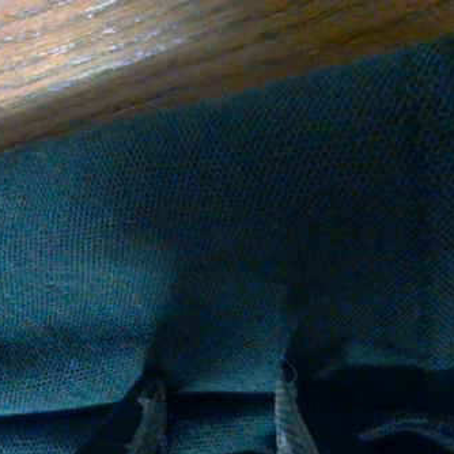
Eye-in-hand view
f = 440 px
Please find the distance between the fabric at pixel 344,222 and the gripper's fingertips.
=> 4.8 centimeters.
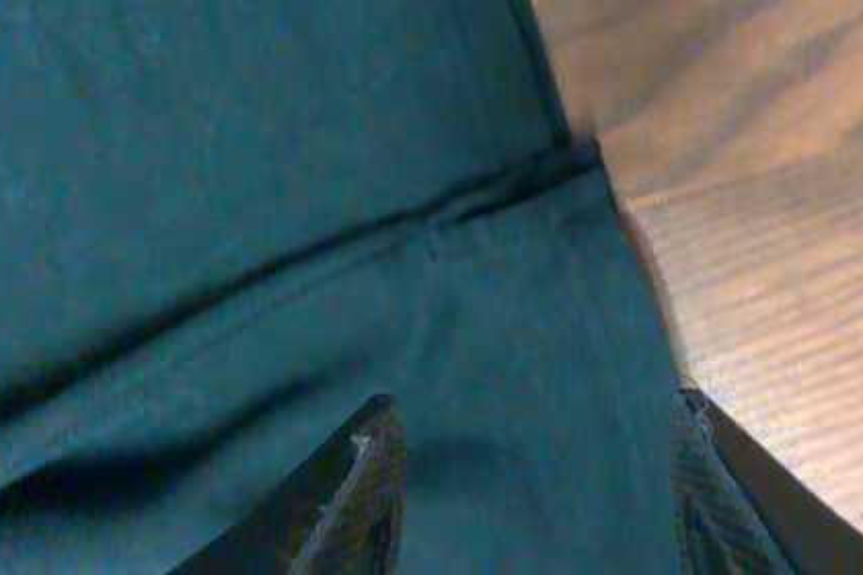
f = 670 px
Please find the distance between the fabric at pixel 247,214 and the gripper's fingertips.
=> 12.5 centimeters.
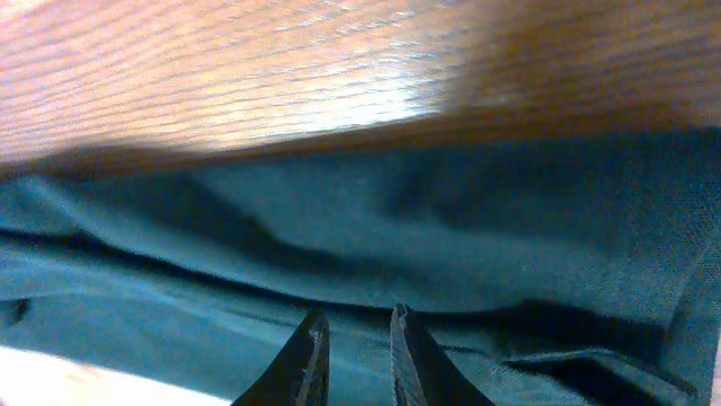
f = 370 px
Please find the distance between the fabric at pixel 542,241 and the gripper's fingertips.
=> 6.3 centimeters.
